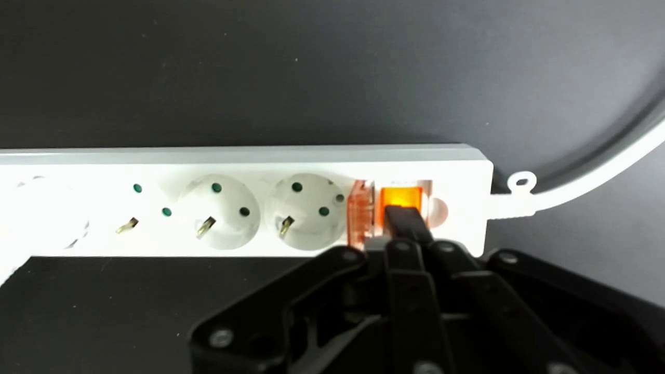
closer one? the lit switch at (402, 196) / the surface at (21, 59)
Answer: The lit switch at (402, 196)
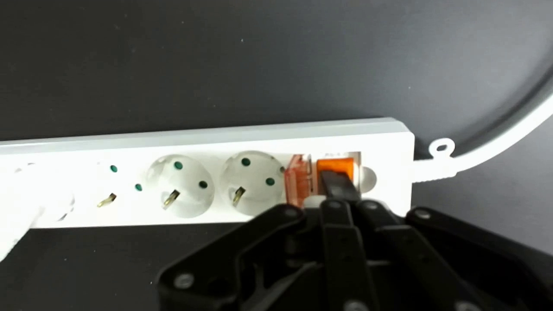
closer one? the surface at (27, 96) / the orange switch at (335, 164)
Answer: The orange switch at (335, 164)
